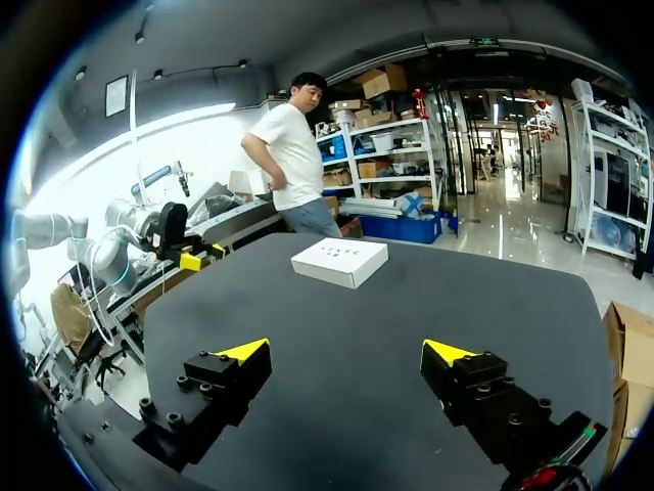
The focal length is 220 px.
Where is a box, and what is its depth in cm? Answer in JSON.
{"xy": [339, 261], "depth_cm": 49.0}
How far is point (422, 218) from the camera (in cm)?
231.2
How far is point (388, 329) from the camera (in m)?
0.324
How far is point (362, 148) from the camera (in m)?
2.785
